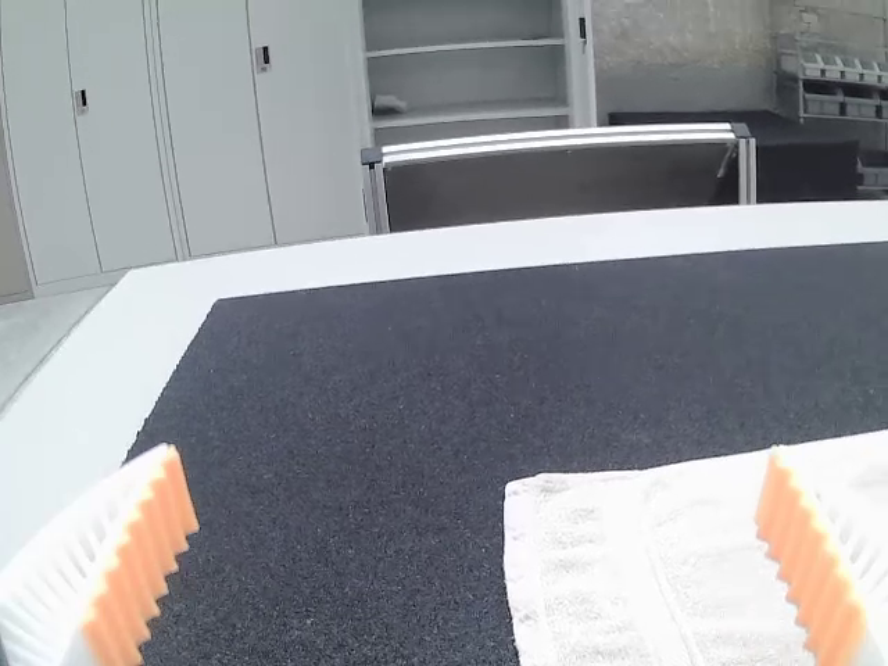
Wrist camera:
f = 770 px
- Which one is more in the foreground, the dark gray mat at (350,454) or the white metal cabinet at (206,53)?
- the dark gray mat
